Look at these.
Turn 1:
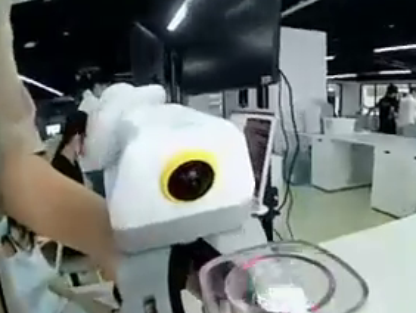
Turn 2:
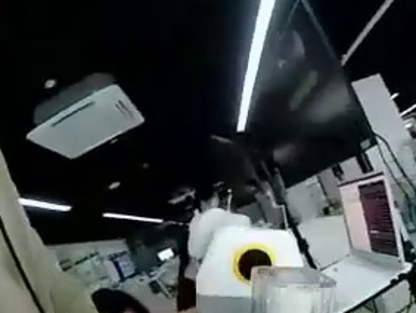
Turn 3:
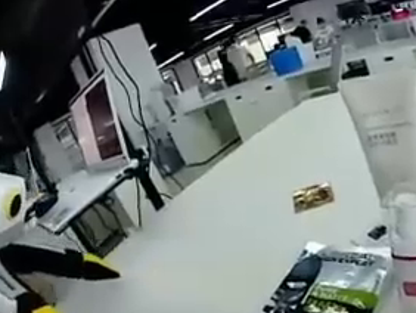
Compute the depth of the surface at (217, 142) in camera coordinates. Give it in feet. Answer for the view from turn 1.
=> 0.4 feet
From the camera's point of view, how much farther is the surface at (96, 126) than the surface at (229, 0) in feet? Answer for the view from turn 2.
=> 1.6 feet
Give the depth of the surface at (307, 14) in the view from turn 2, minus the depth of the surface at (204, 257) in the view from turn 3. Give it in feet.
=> 0.4 feet
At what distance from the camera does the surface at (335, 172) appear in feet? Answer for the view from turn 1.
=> 12.3 feet
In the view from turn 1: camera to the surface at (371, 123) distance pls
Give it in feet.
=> 14.4 feet
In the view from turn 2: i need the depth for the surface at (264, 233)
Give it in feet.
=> 0.7 feet
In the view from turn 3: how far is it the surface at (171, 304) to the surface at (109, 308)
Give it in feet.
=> 0.5 feet
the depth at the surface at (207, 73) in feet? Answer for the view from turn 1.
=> 2.7 feet
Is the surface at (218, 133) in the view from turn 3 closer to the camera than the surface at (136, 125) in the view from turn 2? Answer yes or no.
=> no
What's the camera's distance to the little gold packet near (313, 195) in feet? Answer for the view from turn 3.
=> 1.5 feet
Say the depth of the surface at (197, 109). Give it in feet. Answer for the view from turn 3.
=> 13.0 feet
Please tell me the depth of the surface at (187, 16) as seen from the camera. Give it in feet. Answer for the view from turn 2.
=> 8.1 feet
